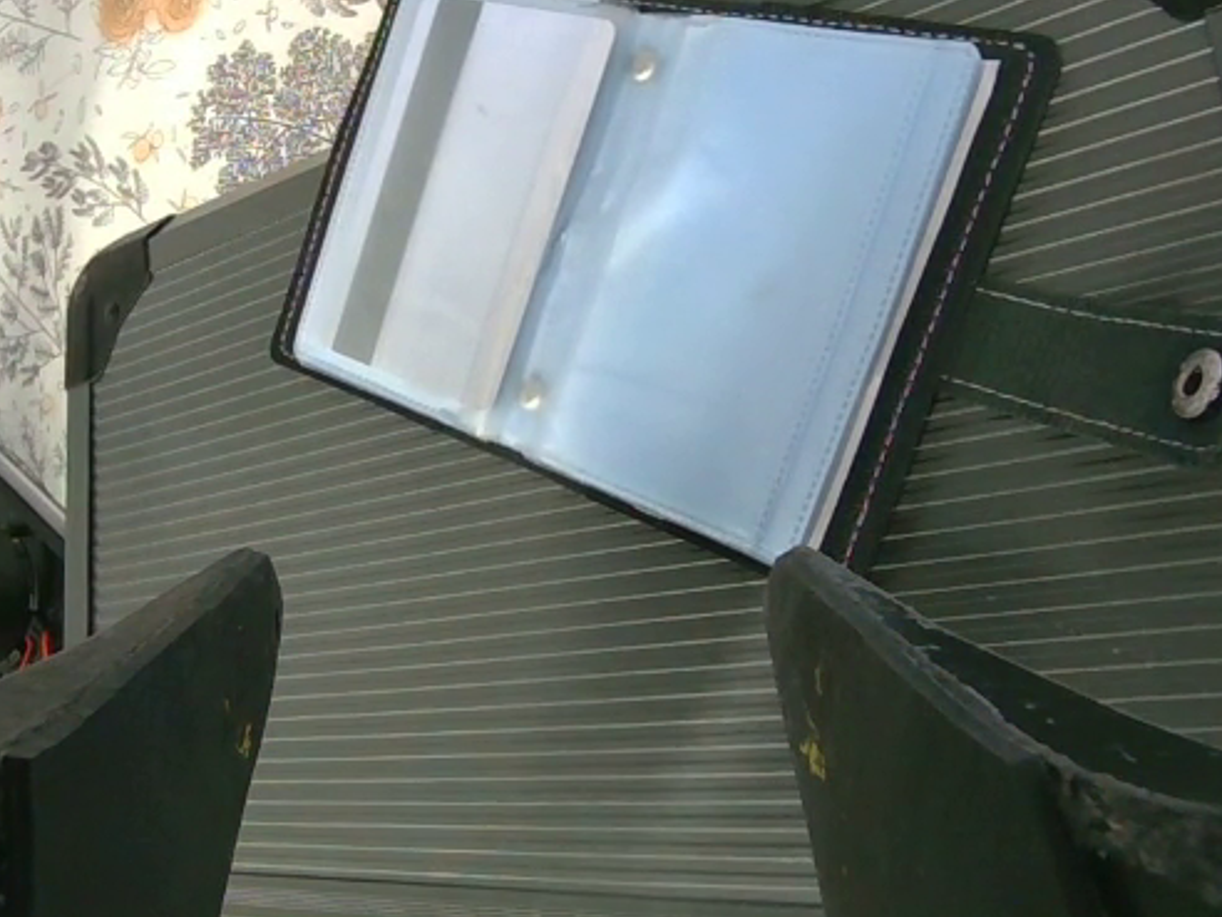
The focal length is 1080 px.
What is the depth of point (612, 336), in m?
0.215
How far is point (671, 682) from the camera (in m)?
0.208
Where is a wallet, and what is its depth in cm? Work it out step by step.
Position in the image: (666, 192)
Edges: (568, 483), (731, 6)
Apparent size = sqrt((731 - 568)^2 + (483 - 6)^2) = 504 px
True size: about 9.9 cm
Depth = focal length * true size / apparent size = 1080 * 9.9 / 504 = 21.2 cm
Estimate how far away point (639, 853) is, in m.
0.209
